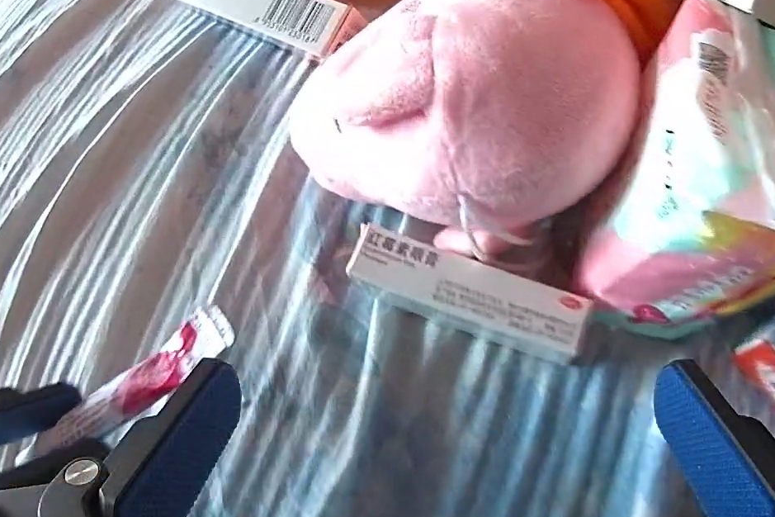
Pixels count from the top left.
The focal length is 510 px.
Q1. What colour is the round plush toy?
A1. Light pink

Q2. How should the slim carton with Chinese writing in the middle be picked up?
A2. Grip it gently across its narrow sides so the thin cardboard doesn't get crushed.

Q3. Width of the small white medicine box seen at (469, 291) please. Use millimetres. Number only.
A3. 19

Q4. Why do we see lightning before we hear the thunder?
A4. Light travels through air much faster than sound does, so the flash reaches us first.

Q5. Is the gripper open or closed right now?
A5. The gripper is open, with its two fingers spread wide apart.

